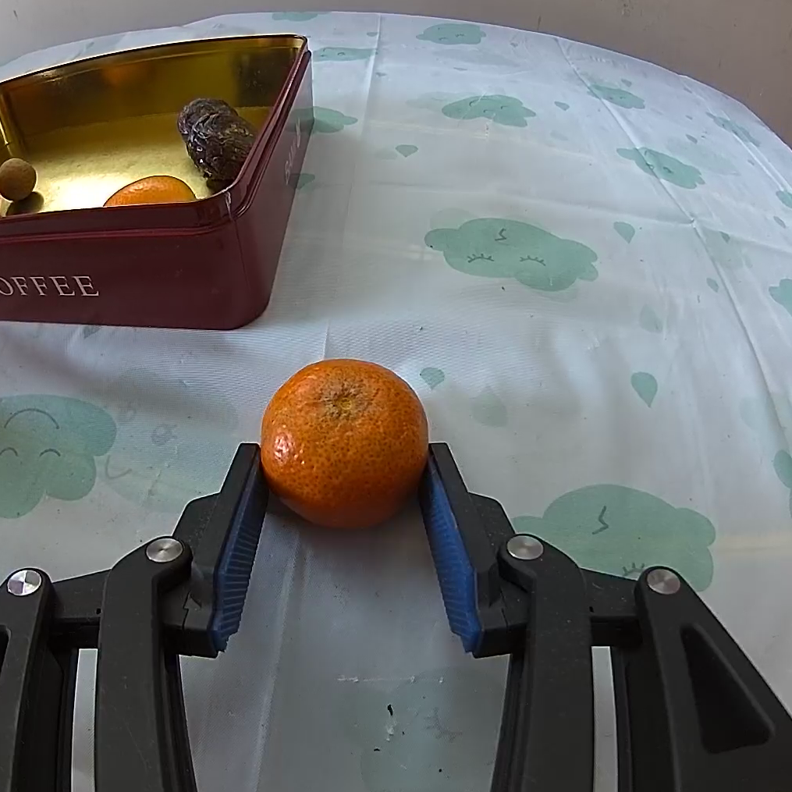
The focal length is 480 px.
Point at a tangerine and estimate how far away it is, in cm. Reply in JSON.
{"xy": [344, 441], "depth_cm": 10.2}
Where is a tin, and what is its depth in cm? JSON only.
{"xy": [70, 283], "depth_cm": 14.7}
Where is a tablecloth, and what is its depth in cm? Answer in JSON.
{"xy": [577, 353], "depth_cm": 15.3}
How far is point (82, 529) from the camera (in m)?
0.115
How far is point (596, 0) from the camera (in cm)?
43.9
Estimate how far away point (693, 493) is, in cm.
11.7
